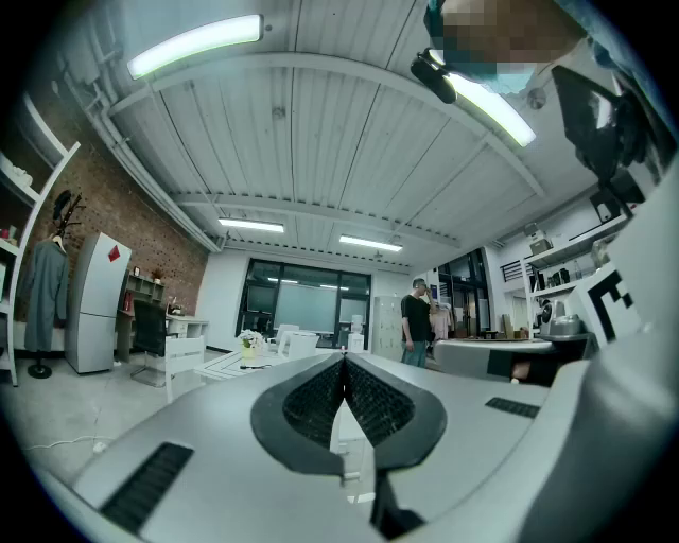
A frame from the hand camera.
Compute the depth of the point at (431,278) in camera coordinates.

roughly 4.93 meters

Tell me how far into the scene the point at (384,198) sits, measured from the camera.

roughly 2.21 meters

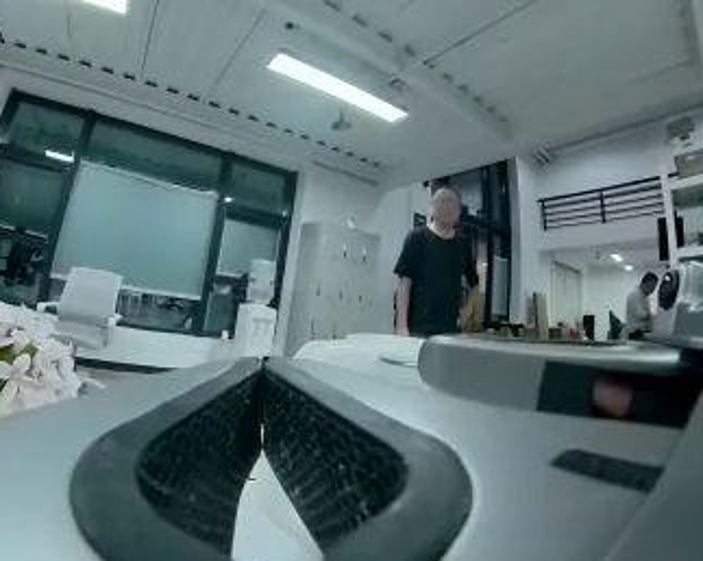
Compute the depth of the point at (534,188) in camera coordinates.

roughly 8.07 meters

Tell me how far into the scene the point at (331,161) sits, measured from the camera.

roughly 4.01 meters

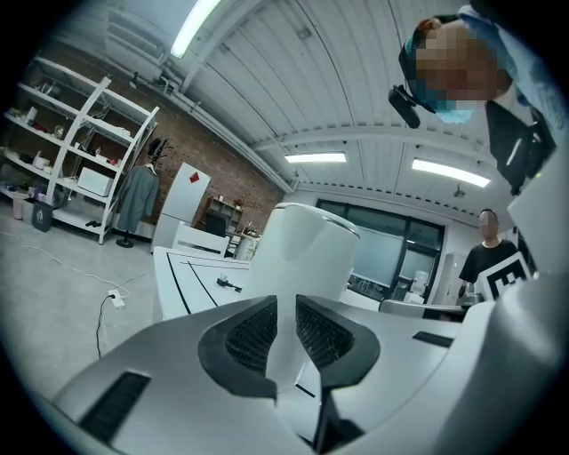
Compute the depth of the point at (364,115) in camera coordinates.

roughly 1.32 meters

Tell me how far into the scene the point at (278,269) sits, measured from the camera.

roughly 0.14 meters

